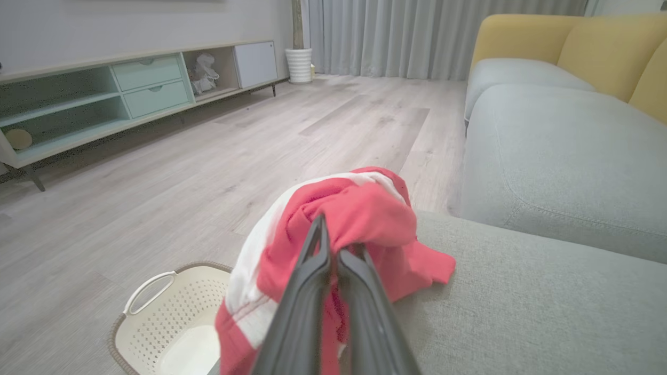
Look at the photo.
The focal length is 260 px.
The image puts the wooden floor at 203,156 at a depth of 1.47 m.
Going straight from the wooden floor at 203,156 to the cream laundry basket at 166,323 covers 1.10 m.
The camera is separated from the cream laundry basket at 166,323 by 0.55 m.
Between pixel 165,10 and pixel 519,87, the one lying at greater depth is pixel 165,10.
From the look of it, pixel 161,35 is 1.86 m from the camera.
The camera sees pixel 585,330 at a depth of 0.21 m.
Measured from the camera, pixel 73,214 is 1.01 m away.
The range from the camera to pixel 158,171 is 1.32 m.
